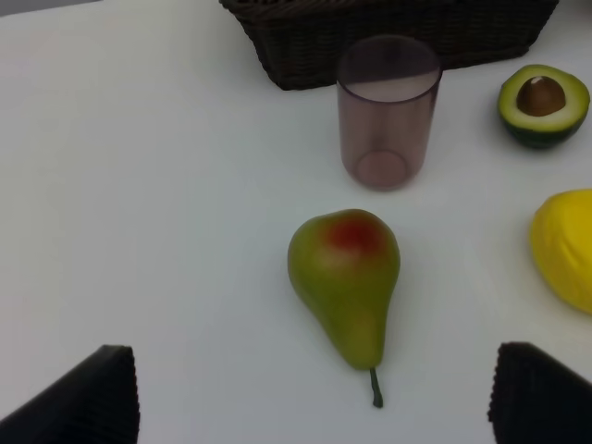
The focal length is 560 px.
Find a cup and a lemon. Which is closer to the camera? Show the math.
Cup: pixel (389, 74), depth ≈ 39.1 cm
Lemon: pixel (561, 222), depth ≈ 35.1 cm
Compare the depths: 35.1 < 39.1
Closer: lemon
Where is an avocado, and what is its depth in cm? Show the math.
Pixel: (543, 102)
Edges: (513, 74), (572, 133)
Span in pixels = sqrt((572 - 513)^2 + (133 - 74)^2) = 83 px
Real span ≈ 6.5 cm
Distance from the camera = focal length * real span / span in pixels = 560 * 6.5 / 83 = 43.9 cm
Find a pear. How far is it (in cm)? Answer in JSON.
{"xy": [344, 259], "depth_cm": 33.5}
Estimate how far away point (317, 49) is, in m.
0.462
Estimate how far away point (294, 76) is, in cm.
48.5
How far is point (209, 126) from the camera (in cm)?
48.5
